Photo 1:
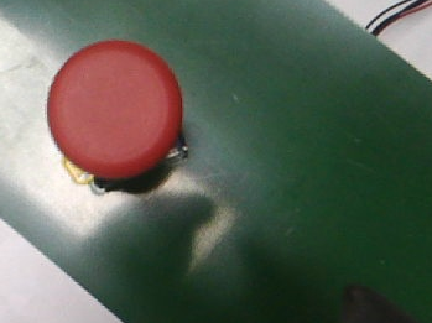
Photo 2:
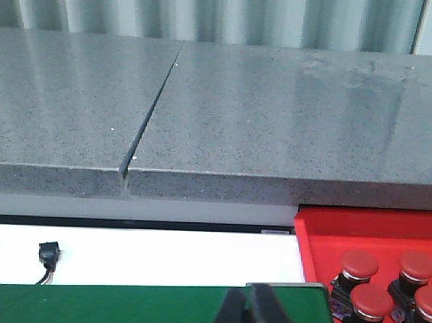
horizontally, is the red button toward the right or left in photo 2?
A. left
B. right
B
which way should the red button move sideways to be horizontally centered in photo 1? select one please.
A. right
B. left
A
